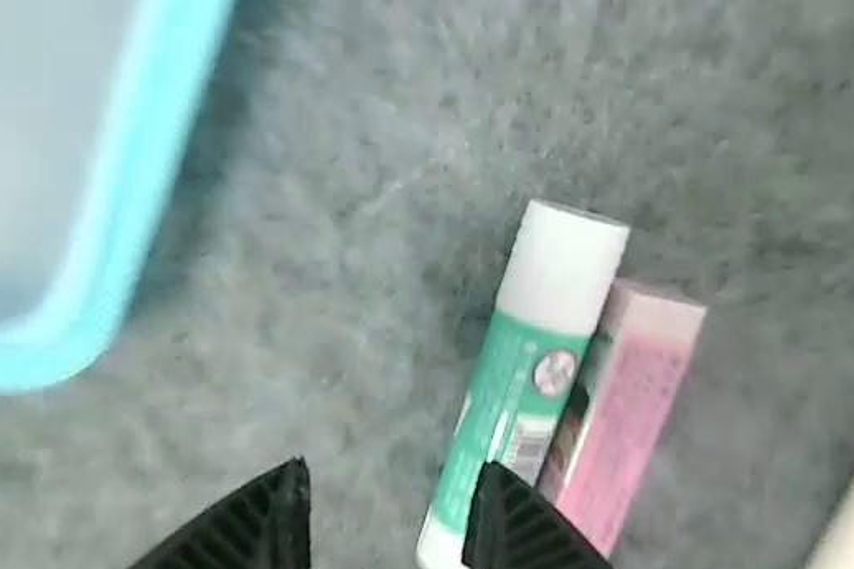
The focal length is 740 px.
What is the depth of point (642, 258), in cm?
15.9
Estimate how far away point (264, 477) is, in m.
0.124
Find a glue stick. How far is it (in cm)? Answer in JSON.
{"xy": [525, 371], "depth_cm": 14.4}
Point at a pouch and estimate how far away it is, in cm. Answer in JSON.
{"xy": [154, 131], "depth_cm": 14.6}
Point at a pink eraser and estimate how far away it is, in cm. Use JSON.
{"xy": [638, 395], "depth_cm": 15.2}
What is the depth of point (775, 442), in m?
0.173
